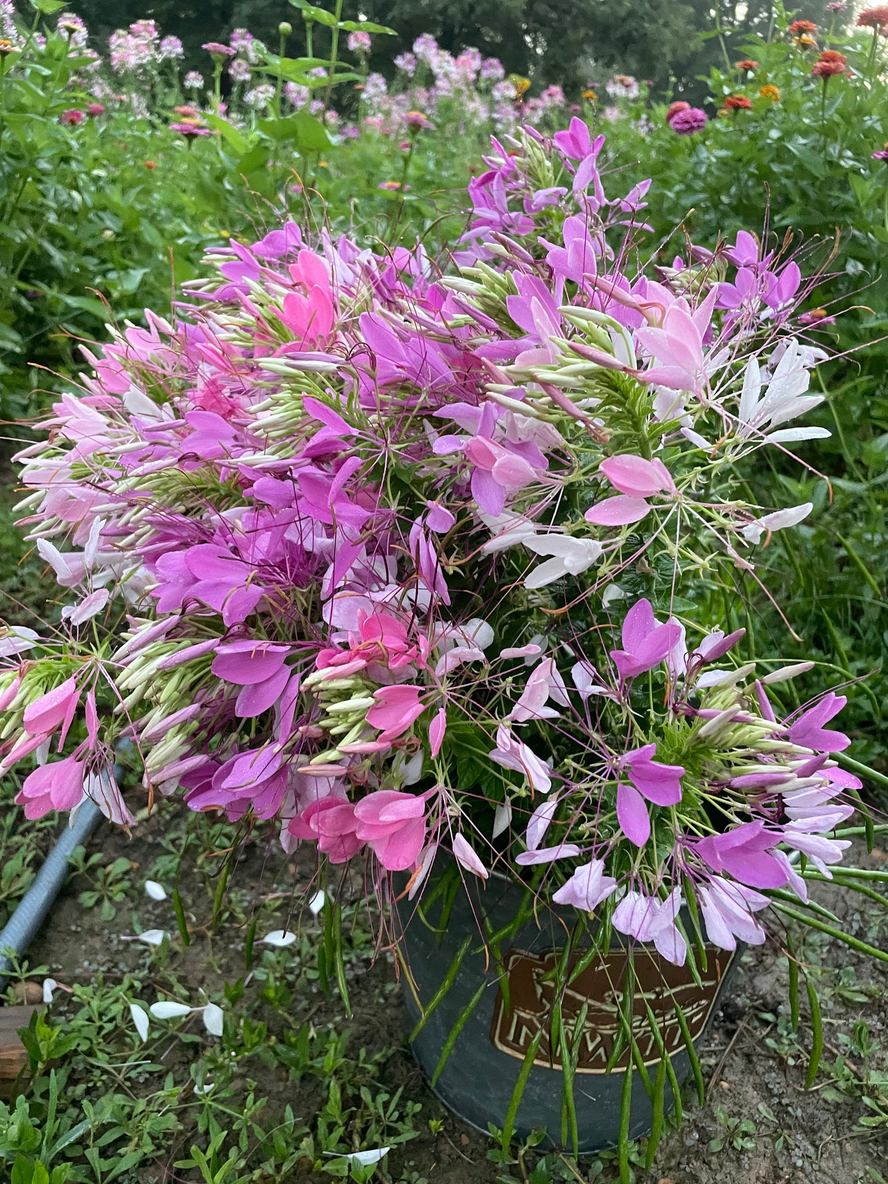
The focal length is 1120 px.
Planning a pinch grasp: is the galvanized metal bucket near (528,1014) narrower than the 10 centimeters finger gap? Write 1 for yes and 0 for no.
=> 0
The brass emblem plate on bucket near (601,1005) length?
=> I'd say 16.8 centimeters.
